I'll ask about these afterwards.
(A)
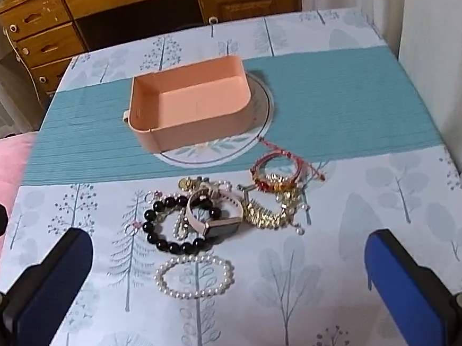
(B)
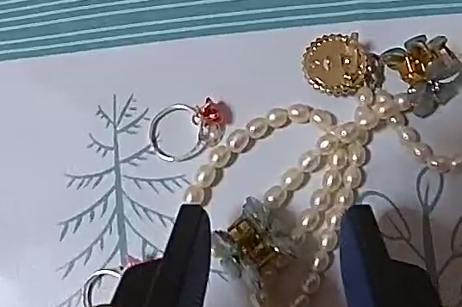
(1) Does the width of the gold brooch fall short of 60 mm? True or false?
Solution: true
